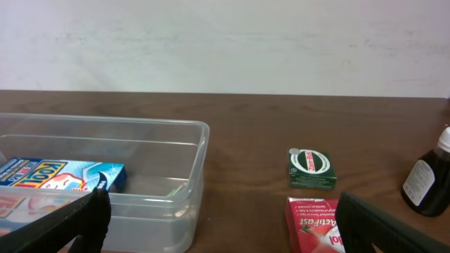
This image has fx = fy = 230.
Which would the camera see as farther away: the container located at (158, 146) or the red box?

container

What's the distance from my viewpoint to the white cap? Report lengths in cm.

25.3

How much is the width of the green pack? Report lengths in cm.

6.1

Give me the depth of the bottle. Report lengths in cm.

27.1

